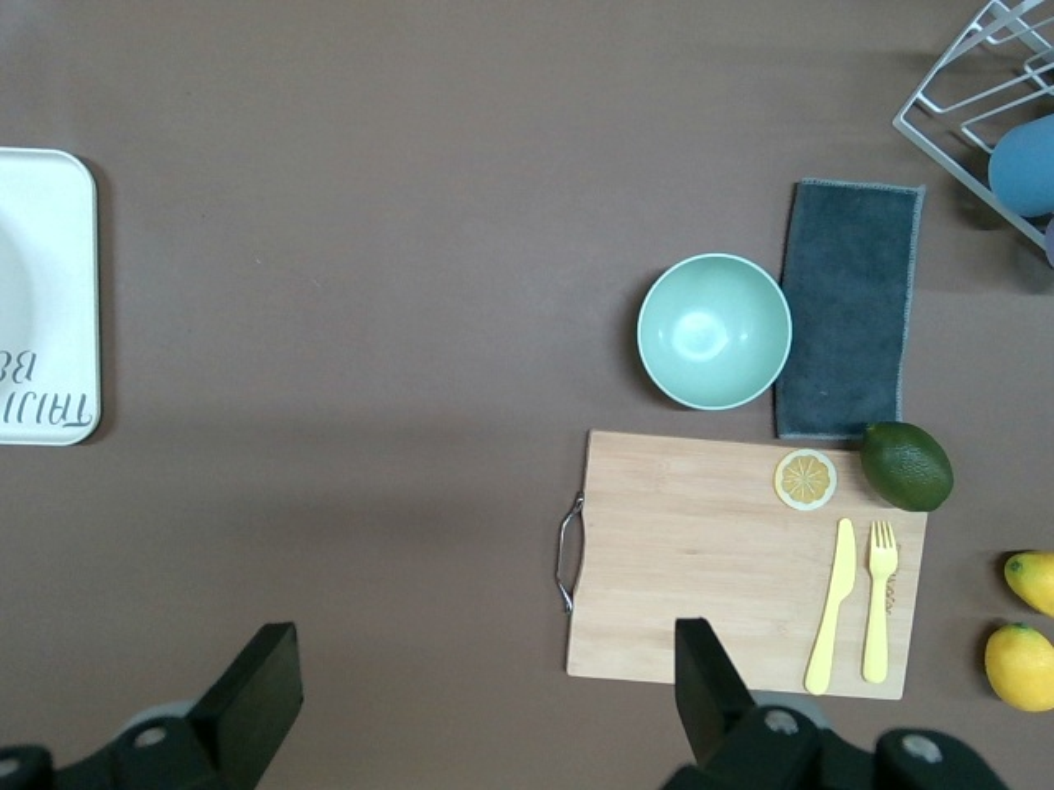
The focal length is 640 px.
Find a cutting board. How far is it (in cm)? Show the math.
Location: (694, 535)
Endpoints: (583, 552), (918, 579)
Size in pixels = √((918 - 583)² + (579 - 552)²) = 336 px
Real size ≈ 32.2 cm
Depth = focal length · real size / size in pixels = 640 · 32.2 / 336 = 61.3 cm
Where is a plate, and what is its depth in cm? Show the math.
Location: (50, 250)
Endpoints: (50, 150), (50, 445)
Size in pixels = 445 - 150 = 295 px
Real size ≈ 26.6 cm
Depth = focal length · real size / size in pixels = 640 · 26.6 / 295 = 57.7 cm
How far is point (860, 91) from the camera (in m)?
0.574
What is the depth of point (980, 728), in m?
0.621
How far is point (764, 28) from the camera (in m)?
0.568
